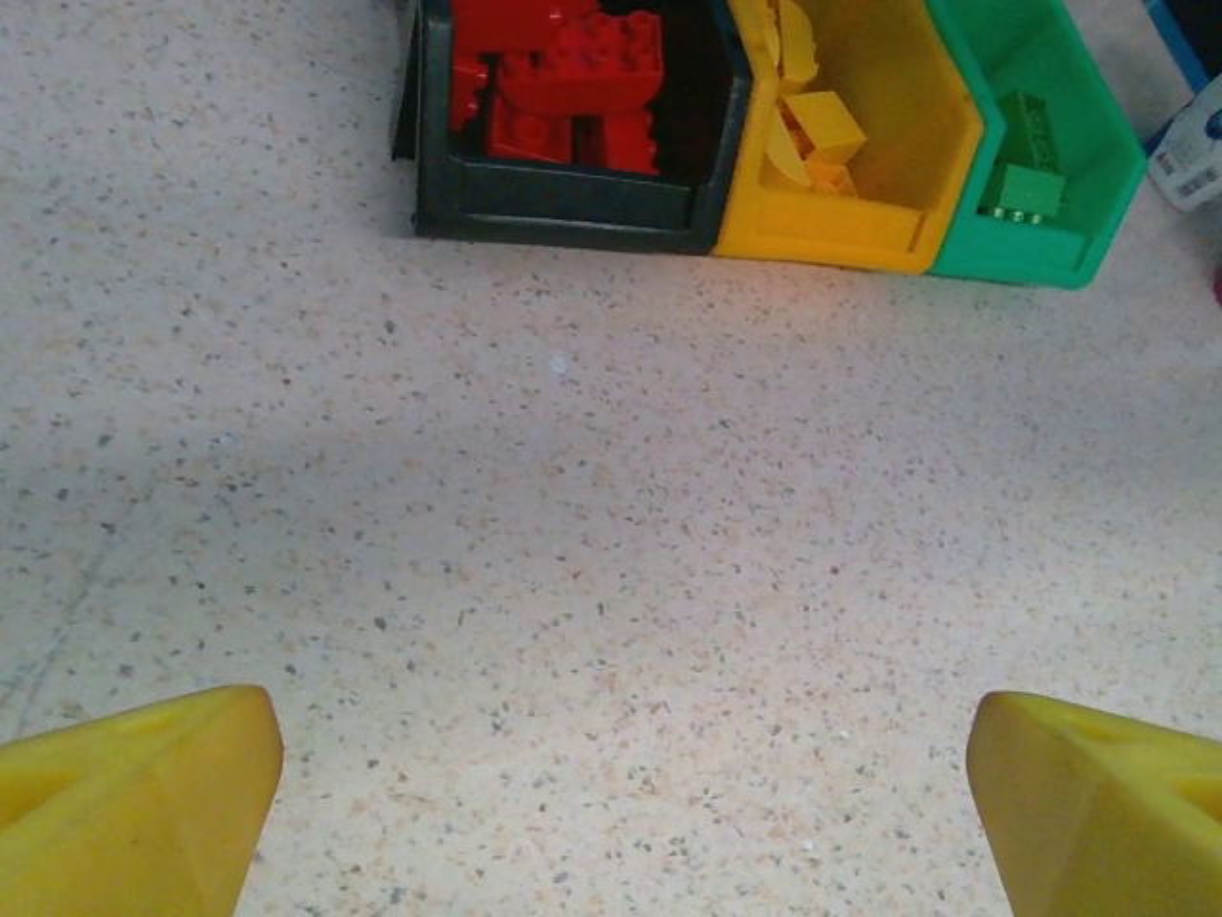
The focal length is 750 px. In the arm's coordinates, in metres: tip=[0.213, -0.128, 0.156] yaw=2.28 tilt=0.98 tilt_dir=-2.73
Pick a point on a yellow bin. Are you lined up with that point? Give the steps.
Yellow bin: pixel (881, 52)
Where the gripper would land, going straight down: (419, 771)
Offset right in the image ≈ 0.176 m
Offset up in the image ≈ 0.331 m
Image right, in the arm's axes = (cos(yaw), sin(yaw)) = (cos(2.28), sin(2.28)) = (-0.651, 0.759)
Image up, in the arm's axes = (-sin(yaw), cos(yaw)) = (-0.759, -0.651)
Move = offset right × image right + offset up × image up = 0.176 × (-0.651, 0.759) + 0.331 × (-0.759, -0.651) = (-0.366, -0.082) m
New position = tip + move = (0.213, -0.128) + (-0.366, -0.082) = (-0.153, -0.210) m
Distance to move = √((-0.366)² + (-0.082)²) = 0.375 m
Lined up (within 0.02 m)? 0.375 ≥ 0.02, so no
